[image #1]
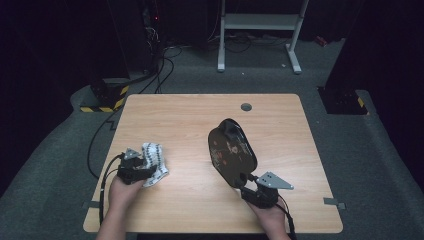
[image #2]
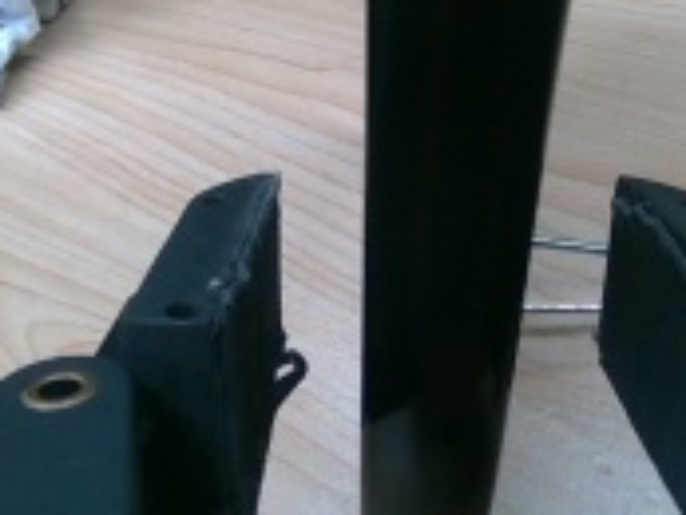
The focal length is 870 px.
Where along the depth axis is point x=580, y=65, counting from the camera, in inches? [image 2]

10.4 inches.

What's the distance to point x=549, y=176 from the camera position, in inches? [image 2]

8.9 inches.

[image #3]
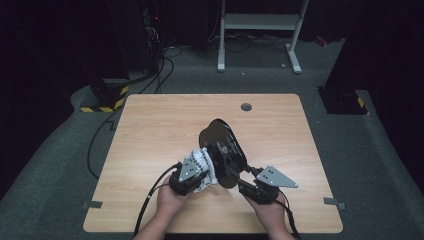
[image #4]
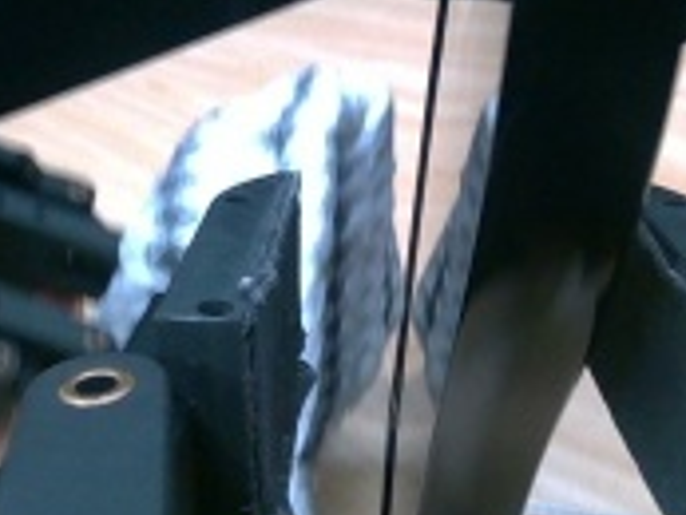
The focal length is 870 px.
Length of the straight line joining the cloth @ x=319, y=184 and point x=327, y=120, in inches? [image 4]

0.6 inches.

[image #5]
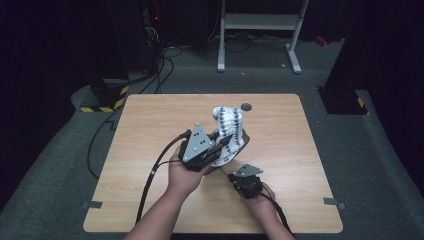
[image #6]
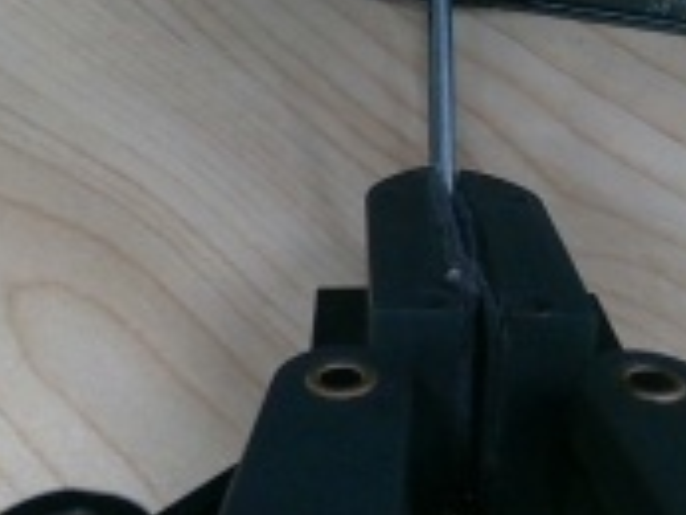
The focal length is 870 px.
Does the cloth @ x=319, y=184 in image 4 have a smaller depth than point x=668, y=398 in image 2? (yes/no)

No.

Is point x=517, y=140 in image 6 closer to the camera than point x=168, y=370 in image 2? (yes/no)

No.

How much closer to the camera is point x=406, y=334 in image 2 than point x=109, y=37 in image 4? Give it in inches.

45.1 inches.

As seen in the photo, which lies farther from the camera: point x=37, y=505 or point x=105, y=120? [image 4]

Point x=105, y=120.

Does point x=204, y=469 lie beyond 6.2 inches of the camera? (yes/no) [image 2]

No.

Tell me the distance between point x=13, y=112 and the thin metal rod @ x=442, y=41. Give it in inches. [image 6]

2.7 inches.

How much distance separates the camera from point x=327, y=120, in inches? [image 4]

7.8 inches.

